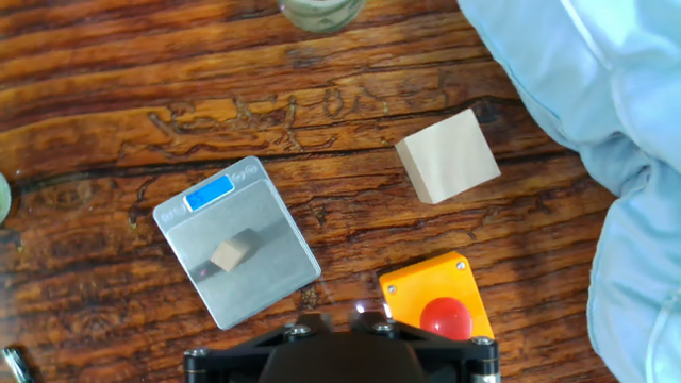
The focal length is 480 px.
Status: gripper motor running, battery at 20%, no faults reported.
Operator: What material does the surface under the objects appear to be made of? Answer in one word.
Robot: Wood
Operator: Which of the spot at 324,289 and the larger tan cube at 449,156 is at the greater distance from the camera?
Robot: The spot at 324,289.
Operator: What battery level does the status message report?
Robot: The battery level is reported as 20%.
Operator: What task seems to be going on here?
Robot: Wooden blocks seem to be getting weighed one at a time.
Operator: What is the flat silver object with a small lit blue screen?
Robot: It is a digital scale.
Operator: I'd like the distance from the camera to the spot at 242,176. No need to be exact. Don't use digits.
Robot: Four hundred twenty-one millimetres.
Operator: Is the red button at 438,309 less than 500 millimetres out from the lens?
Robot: Yes.
